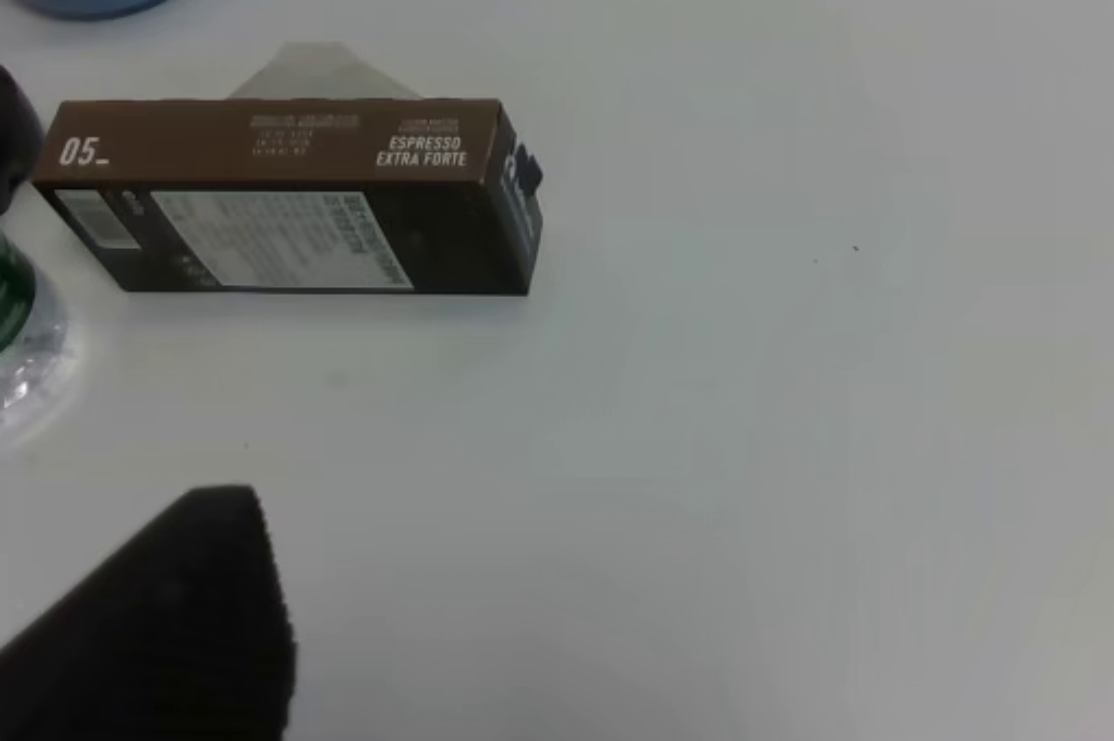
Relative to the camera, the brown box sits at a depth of 16.1 in.
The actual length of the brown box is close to 5.9 in.
